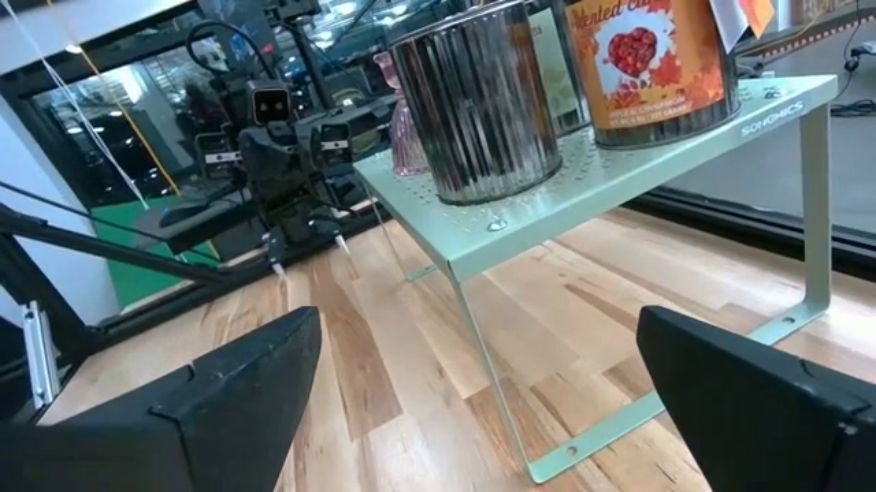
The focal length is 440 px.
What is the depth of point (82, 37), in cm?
301.2
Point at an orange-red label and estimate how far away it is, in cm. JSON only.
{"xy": [646, 40], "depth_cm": 20.6}
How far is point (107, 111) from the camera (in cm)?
320.5
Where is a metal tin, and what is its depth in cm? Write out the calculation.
Pixel: (467, 66)
Edge pixels: (417, 126), (543, 84)
Span in the image = sqrt((543 - 417)^2 + (126 - 84)^2) = 133 px
Real span: about 6.9 cm
Distance from the camera = focal length * real span / span in the image = 440 * 6.9 / 133 = 22.8 cm
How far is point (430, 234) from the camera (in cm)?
22.4
